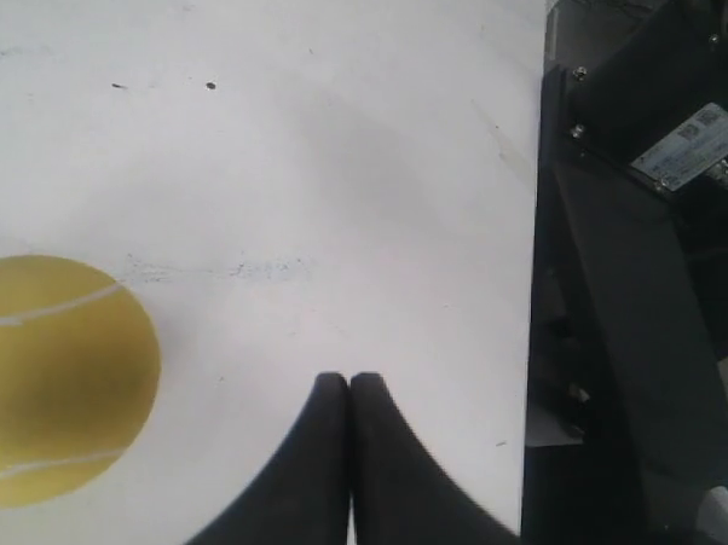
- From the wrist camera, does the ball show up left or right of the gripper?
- left
